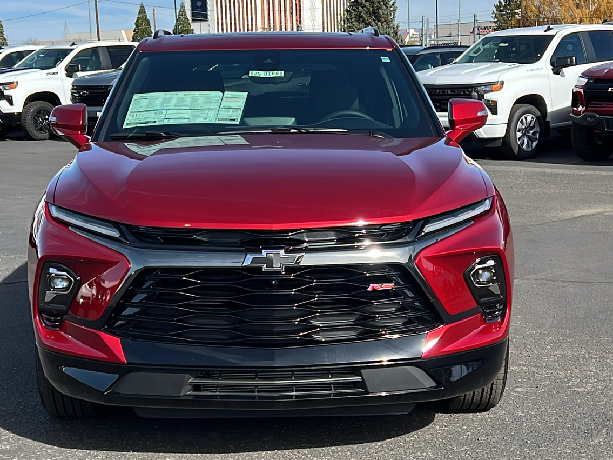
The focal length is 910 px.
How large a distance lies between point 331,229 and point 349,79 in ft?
6.17

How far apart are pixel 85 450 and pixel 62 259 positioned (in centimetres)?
80

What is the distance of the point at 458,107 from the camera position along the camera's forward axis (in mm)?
4822

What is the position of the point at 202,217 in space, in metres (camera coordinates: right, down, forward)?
(-0.36, -0.04, 3.13)

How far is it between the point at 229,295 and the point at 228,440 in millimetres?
764

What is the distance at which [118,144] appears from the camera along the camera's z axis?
4.25 m

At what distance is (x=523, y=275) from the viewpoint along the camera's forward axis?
6480 millimetres

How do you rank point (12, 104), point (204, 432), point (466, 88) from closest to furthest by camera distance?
1. point (204, 432)
2. point (466, 88)
3. point (12, 104)

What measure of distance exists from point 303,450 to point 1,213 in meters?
6.85

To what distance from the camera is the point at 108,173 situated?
3.59 meters

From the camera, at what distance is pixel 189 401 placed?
124 inches

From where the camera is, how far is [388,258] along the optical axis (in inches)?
123

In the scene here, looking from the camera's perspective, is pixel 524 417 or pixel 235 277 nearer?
pixel 235 277

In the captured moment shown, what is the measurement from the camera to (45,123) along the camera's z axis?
18862 millimetres

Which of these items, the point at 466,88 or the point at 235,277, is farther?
the point at 466,88

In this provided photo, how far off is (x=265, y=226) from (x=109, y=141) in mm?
1542

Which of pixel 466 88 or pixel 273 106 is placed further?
pixel 466 88

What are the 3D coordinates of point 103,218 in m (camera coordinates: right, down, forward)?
(-0.73, -0.04, 3.23)

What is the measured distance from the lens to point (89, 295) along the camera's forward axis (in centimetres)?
318

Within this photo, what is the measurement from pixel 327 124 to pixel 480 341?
5.22 ft

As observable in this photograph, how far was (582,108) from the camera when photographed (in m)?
12.5

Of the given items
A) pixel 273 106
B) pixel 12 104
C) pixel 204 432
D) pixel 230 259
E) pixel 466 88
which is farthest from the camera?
pixel 12 104

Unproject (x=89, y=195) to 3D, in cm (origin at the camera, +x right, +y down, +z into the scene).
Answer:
(-82, -13, 339)
